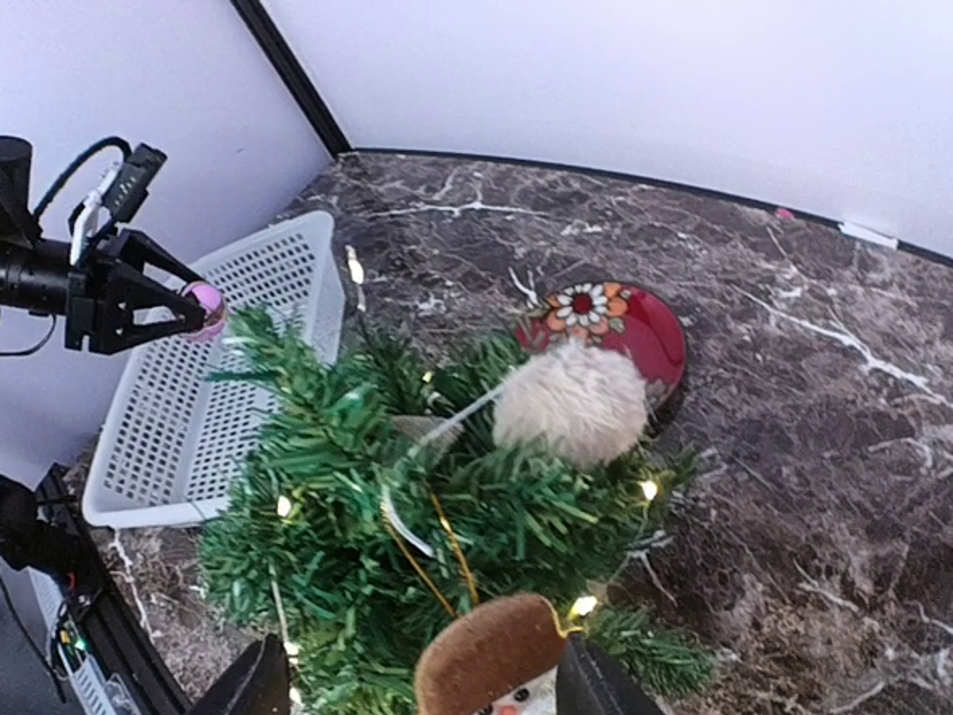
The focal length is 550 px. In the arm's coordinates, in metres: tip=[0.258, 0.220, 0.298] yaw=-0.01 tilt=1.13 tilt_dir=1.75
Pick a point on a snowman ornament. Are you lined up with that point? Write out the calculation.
Snowman ornament: at (485, 677)
Going straight down, the gripper lands at: (506, 694)
Offset right in the picture ≈ -0.004 m
Offset up in the picture ≈ 0.005 m
Picture right, in the arm's axes = (cos(yaw), sin(yaw)) = (cos(-0.01), sin(-0.01)) = (1.000, -0.010)
Picture up, in the arm's axes = (-sin(yaw), cos(yaw)) = (0.010, 1.000)
Move = offset right × picture right + offset up × picture up = -0.004 × (1.000, -0.010) + 0.005 × (0.010, 1.000) = (-0.004, 0.005) m
Goal = tip + move = (0.258, 0.220) + (-0.004, 0.005) = (0.254, 0.225) m
Length of the move = √((-0.004)² + 0.005²) = 0.006 m
Lined up (within 0.02 m)? 0.006 < 0.02, so yes
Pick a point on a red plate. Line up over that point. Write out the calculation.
Red plate: at (617, 315)
Going straight down, the gripper lands at: (506, 694)
Offset right in the picture ≈ 0.076 m
Offset up in the picture ≈ 0.317 m
Picture right, in the arm's axes = (cos(yaw), sin(yaw)) = (cos(-0.01), sin(-0.01)) = (1.000, -0.010)
Picture up, in the arm's axes = (-sin(yaw), cos(yaw)) = (0.010, 1.000)
Move = offset right × picture right + offset up × picture up = 0.076 × (1.000, -0.010) + 0.317 × (0.010, 1.000) = (0.079, 0.316) m
Goal = tip + move = (0.258, 0.220) + (0.079, 0.316) = (0.337, 0.536) m
Length of the move = √(0.079² + 0.316²) = 0.326 m
Lined up already (within 0.02 m)? 0.326 ≥ 0.02, so no
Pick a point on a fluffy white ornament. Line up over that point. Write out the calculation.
Fluffy white ornament: at (574, 399)
Going straight down, the gripper lands at: (506, 694)
Offset right in the picture ≈ 0.032 m
Offset up in the picture ≈ 0.091 m
Picture right, in the arm's axes = (cos(yaw), sin(yaw)) = (cos(-0.01), sin(-0.01)) = (1.000, -0.010)
Picture up, in the arm's axes = (-sin(yaw), cos(yaw)) = (0.010, 1.000)
Move = offset right × picture right + offset up × picture up = 0.032 × (1.000, -0.010) + 0.091 × (0.010, 1.000) = (0.033, 0.091) m
Goal = tip + move = (0.258, 0.220) + (0.033, 0.091) = (0.291, 0.311) m
Length of the move = √(0.033² + 0.091²) = 0.097 m
Lined up already (within 0.02 m)? 0.097 ≥ 0.02, so no
